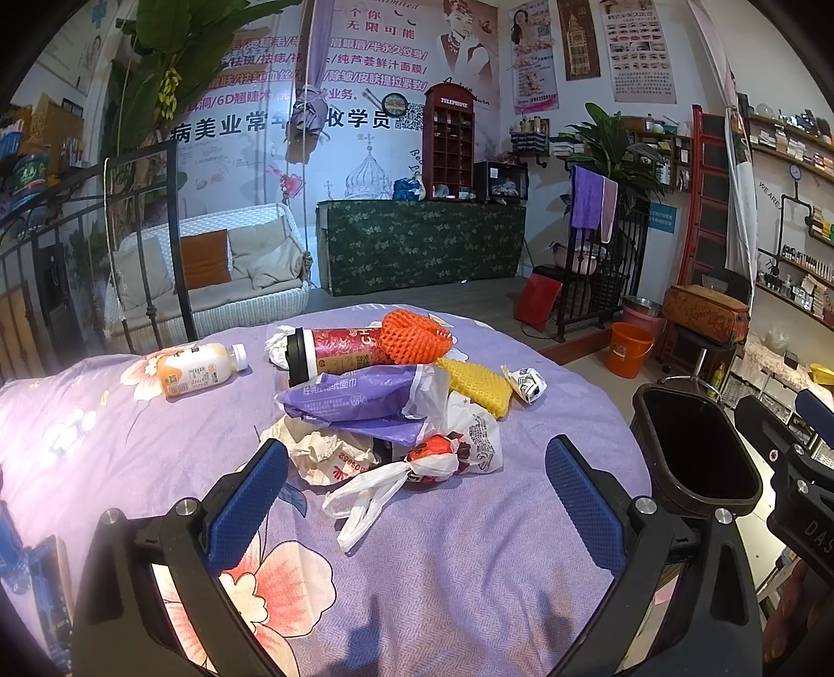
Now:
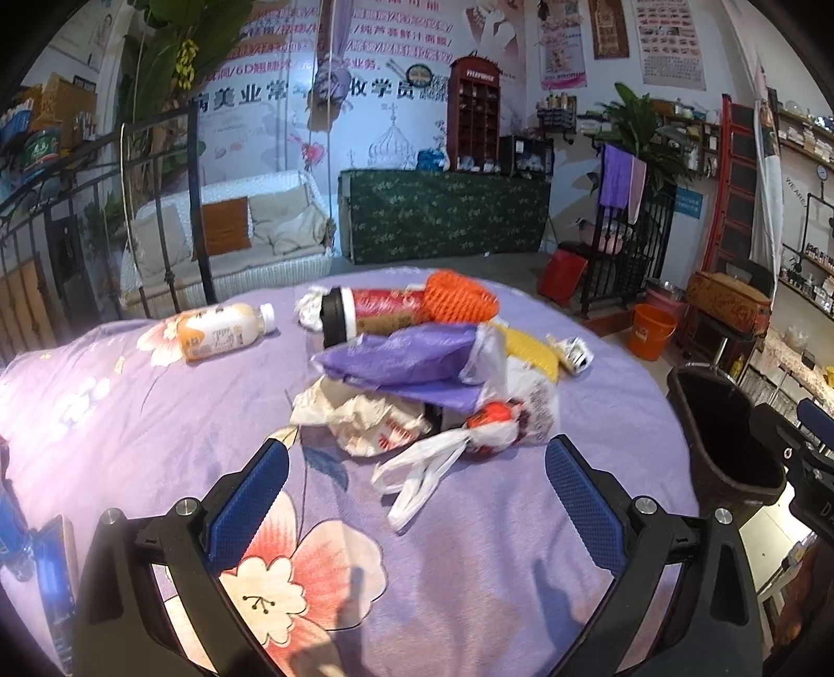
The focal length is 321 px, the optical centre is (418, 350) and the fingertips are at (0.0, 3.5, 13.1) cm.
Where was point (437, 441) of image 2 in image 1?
[378, 473]
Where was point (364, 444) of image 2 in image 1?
[320, 475]
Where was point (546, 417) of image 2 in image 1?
[486, 448]
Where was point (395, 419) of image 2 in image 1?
[346, 452]
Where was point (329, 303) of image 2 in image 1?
[293, 344]
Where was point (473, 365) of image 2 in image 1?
[413, 403]
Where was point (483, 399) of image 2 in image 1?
[423, 434]
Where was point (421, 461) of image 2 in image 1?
[367, 491]
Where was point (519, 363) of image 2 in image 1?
[460, 398]
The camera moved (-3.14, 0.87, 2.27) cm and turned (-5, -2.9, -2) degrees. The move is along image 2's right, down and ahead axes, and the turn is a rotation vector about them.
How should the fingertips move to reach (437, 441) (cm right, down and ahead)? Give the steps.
Match in image 1: (378, 473)
Lens distortion: too large to triangulate
Estimated depth ≈ 20.1 cm
Right of the camera ≈ 1.2 cm
Down from the camera ≈ 5.9 cm
From the fingertips = (right, down, depth) - fingertips = (1.2, 5.9, 20.1) - (0.0, 3.5, 13.1) = (1.2, 2.4, 7.0) cm
Is that point where the fingertips would close? no
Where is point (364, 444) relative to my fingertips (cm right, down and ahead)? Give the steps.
Match in image 1: (320, 475)
Lens distortion: too large to triangulate
Estimated depth ≈ 23.5 cm
Right of the camera ≈ -4.2 cm
Down from the camera ≈ 7.3 cm
From the fingertips = (right, down, depth) - fingertips = (-4.2, 7.3, 23.5) - (0.0, 3.5, 13.1) = (-4.2, 3.8, 10.4) cm
Is that point where the fingertips would close? no
